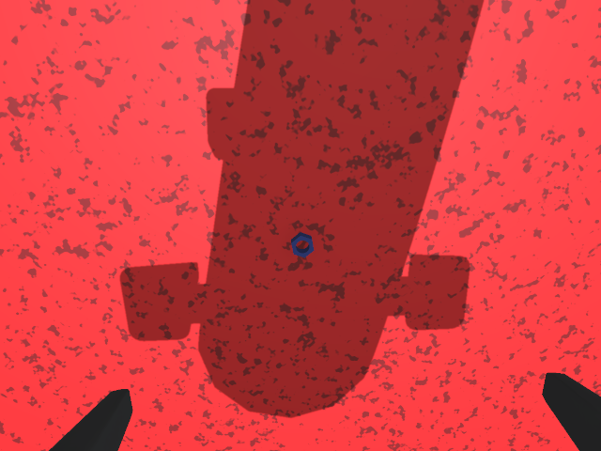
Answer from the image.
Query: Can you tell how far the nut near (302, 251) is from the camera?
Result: 20.0 centimeters
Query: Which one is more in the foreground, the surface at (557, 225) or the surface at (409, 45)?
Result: the surface at (409, 45)
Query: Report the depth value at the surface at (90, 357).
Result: 21.7 centimeters
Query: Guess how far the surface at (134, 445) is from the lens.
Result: 23.5 centimeters
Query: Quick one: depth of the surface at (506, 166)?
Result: 19.4 centimeters
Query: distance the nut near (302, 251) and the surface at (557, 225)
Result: 12.1 centimeters
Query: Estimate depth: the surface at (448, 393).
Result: 23.3 centimeters
